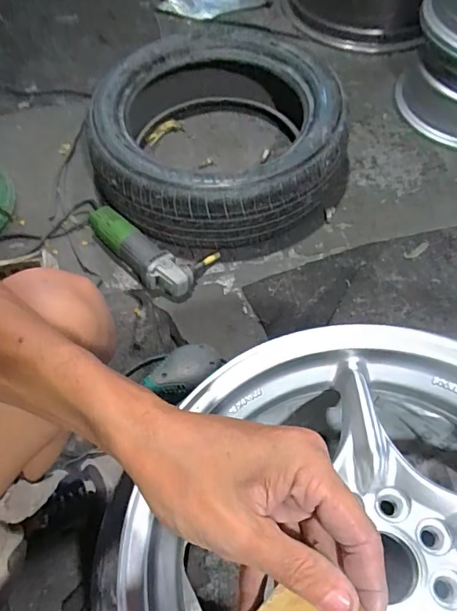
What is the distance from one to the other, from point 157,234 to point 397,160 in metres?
0.564

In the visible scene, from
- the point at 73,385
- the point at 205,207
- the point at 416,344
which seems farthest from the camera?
the point at 205,207

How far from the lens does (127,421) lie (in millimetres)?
212

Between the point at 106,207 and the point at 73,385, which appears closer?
the point at 73,385

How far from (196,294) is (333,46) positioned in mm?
799

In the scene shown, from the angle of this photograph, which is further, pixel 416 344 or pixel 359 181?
pixel 359 181

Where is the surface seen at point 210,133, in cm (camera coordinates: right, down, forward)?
(-5.0, -40.3, 115.8)

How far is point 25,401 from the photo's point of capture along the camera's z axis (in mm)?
259

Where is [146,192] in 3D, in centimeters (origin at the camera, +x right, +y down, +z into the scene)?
(-15.0, -19.8, 84.7)

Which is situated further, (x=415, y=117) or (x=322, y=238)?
(x=415, y=117)

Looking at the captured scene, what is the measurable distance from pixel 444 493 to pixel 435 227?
713 mm

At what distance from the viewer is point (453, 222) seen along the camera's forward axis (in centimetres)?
97.2

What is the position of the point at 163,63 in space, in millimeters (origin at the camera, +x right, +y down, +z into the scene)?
(-153, -542, 1113)

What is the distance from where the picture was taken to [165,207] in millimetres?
853

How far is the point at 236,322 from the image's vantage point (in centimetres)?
85.5

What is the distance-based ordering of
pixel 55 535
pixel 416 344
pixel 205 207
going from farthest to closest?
pixel 205 207 > pixel 55 535 > pixel 416 344

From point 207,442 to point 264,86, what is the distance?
3.550ft

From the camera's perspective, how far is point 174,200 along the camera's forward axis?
0.840 m

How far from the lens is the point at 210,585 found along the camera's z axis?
22.94 inches

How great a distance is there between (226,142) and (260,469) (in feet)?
3.696

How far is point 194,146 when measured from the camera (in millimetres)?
1147

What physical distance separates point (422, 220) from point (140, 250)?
22.38 inches

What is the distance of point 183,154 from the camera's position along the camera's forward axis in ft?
3.705
